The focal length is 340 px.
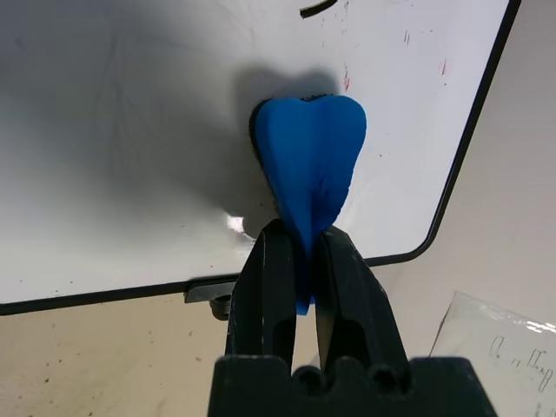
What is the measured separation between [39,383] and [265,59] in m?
0.159

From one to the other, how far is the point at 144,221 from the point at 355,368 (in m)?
0.084

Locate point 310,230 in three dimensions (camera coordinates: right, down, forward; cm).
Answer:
(1.2, 0.7, 11.0)

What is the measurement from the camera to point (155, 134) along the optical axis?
4.10 inches

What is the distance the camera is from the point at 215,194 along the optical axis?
0.401 feet

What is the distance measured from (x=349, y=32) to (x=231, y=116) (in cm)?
4.8

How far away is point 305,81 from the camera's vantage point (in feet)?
0.375

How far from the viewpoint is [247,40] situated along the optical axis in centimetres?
10.1

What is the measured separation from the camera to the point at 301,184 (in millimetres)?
108

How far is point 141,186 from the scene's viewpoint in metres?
0.110

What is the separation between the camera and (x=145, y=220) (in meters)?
0.116

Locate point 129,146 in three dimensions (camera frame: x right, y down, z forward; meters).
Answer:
(-0.044, -0.019, 0.103)

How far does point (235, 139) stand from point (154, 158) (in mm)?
27

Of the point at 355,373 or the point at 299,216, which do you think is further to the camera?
the point at 299,216

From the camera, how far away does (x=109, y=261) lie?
11.9 centimetres

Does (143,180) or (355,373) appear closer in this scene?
(355,373)

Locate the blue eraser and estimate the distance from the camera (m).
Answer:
(312, 152), 0.108 m
